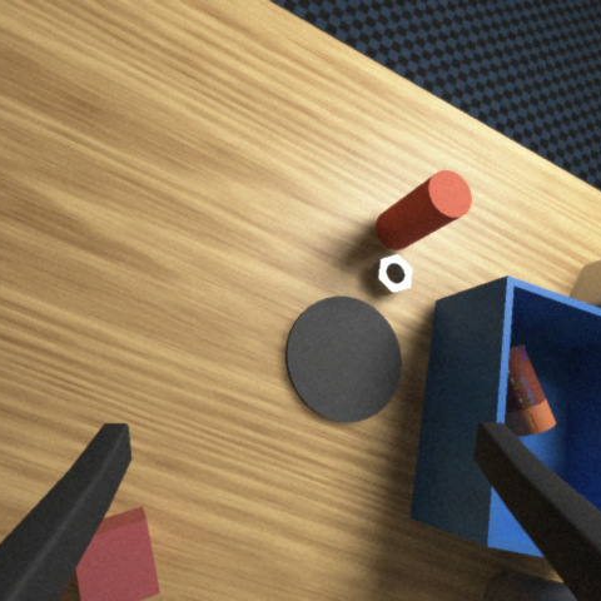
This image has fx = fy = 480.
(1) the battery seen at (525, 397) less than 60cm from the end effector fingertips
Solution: yes
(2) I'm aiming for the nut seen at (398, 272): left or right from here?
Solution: right
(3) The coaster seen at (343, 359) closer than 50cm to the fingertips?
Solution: yes
